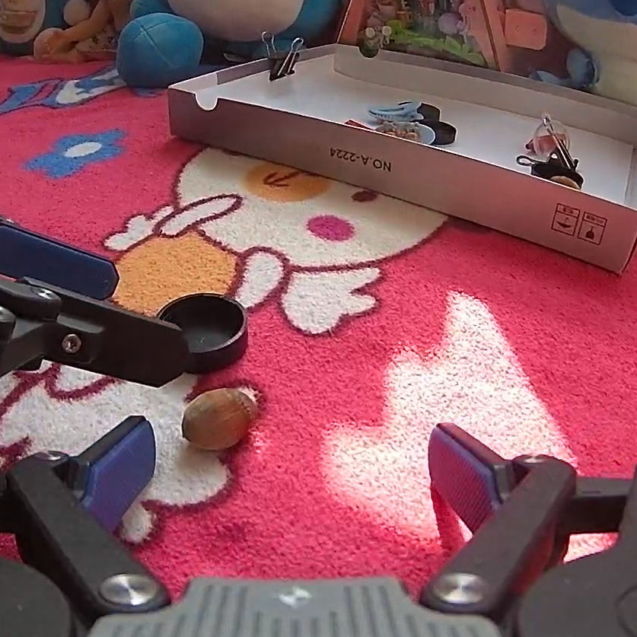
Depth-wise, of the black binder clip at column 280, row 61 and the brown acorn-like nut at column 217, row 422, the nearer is the brown acorn-like nut.
